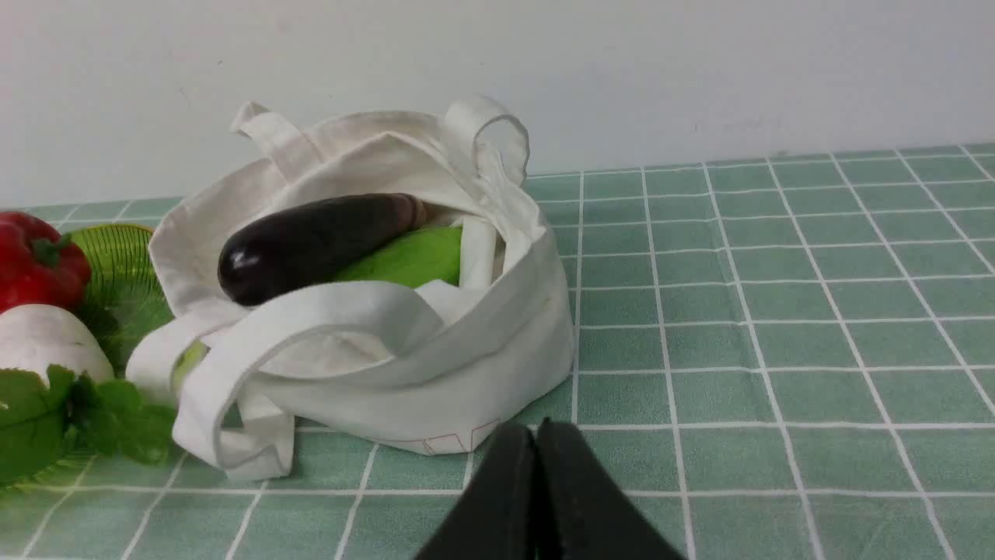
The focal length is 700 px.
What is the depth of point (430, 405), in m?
0.322
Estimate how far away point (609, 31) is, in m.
0.529
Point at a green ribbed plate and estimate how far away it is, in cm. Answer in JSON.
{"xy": [116, 256], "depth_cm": 47.5}
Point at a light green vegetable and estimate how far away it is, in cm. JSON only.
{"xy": [412, 256], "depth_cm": 42.6}
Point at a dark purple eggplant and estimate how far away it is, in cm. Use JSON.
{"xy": [312, 242], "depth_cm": 37.1}
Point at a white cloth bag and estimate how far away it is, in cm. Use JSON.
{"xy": [466, 358], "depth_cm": 31.4}
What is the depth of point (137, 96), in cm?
56.9
